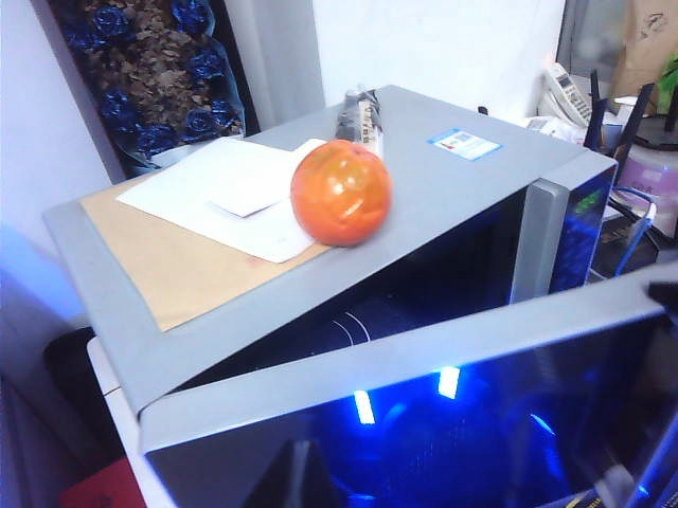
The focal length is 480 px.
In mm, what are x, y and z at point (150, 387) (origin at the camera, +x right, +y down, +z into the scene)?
(-117, 79, 287)

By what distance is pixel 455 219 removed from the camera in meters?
0.39

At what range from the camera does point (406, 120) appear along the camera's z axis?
1.822 ft

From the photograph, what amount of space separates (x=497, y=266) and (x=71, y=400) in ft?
2.51

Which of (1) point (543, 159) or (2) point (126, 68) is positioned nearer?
(1) point (543, 159)

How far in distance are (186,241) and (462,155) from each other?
0.895 ft

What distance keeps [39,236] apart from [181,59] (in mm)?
380

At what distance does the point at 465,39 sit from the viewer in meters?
0.86

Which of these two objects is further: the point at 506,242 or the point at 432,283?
the point at 432,283

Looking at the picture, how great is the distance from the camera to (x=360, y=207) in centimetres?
34.1

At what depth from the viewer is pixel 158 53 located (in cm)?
64.9

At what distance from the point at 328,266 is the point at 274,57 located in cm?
58.1

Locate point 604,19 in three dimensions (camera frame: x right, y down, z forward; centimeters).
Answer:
(58.0, -53.4, 109.1)

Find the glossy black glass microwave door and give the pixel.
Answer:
(425, 423)

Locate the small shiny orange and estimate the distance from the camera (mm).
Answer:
[342,193], 333 mm

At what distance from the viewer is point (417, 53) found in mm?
817

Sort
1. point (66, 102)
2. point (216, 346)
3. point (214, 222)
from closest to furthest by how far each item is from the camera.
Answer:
point (216, 346) → point (214, 222) → point (66, 102)

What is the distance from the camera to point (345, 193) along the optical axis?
13.15 inches

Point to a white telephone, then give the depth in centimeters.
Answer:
[561, 94], 101.8 centimeters

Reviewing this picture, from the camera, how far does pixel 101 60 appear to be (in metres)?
0.61
